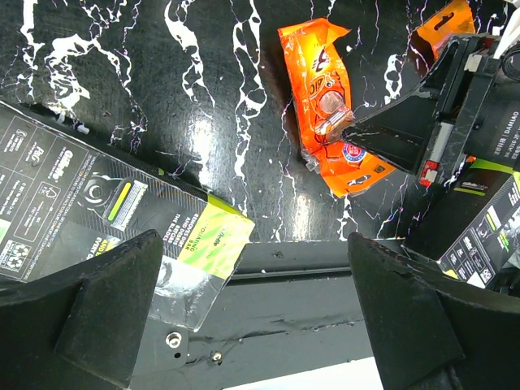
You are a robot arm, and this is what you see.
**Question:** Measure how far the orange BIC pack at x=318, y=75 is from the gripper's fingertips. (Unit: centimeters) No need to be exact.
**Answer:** Around 18 cm to the orange BIC pack at x=318, y=75.

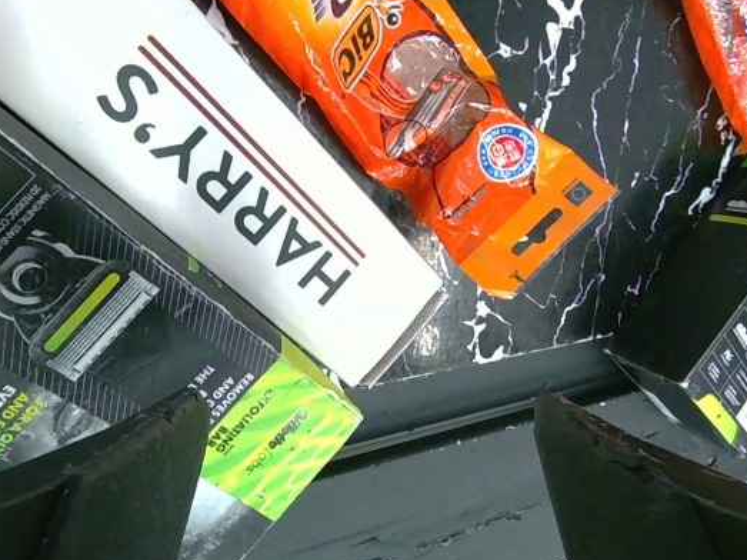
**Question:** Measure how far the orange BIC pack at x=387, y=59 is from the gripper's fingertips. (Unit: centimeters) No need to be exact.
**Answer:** Around 13 cm to the orange BIC pack at x=387, y=59.

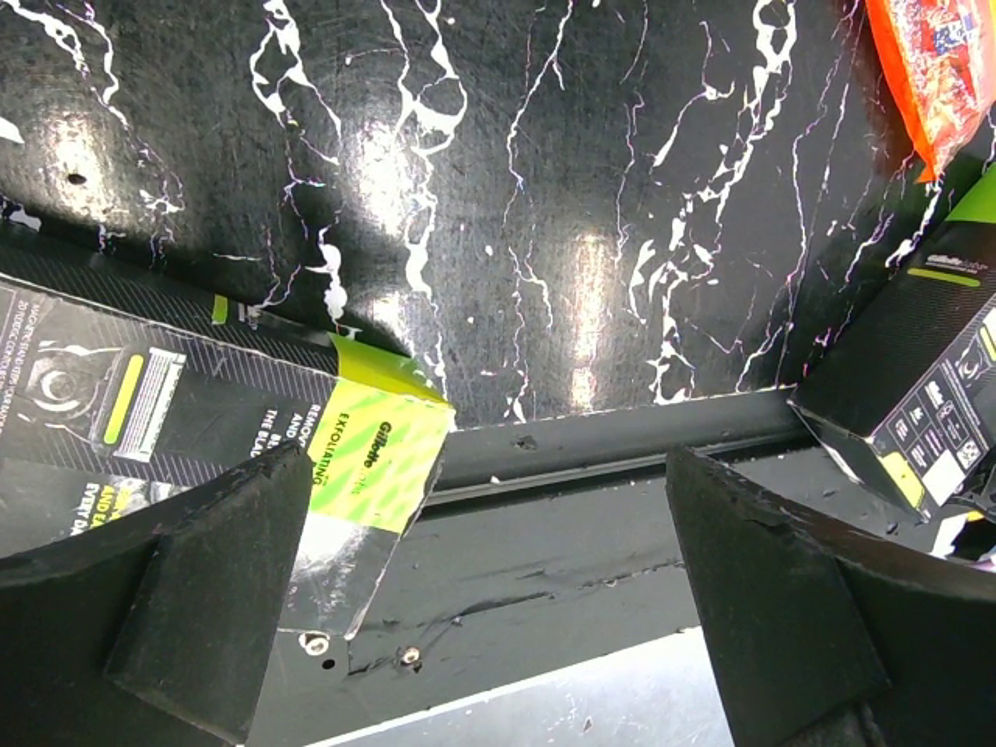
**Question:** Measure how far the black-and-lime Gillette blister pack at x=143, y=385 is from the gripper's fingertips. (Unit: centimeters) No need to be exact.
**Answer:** Around 10 cm to the black-and-lime Gillette blister pack at x=143, y=385.

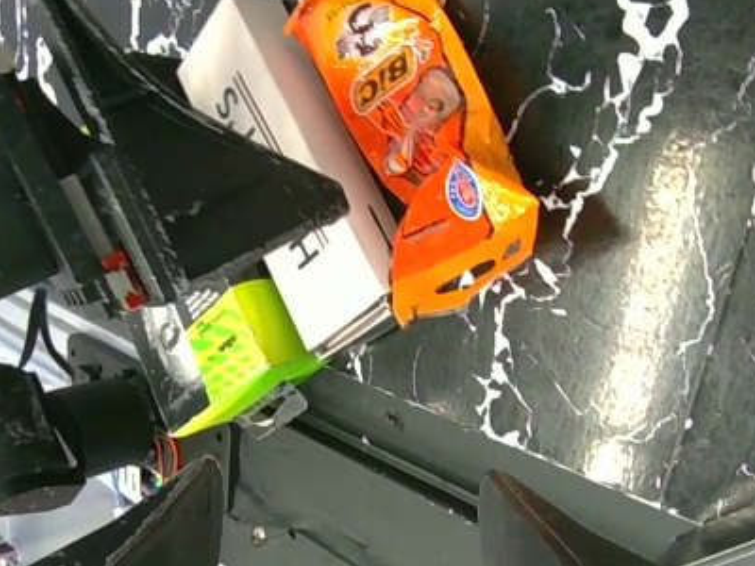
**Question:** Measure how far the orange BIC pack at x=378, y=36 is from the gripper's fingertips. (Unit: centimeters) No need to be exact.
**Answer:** Around 23 cm to the orange BIC pack at x=378, y=36.

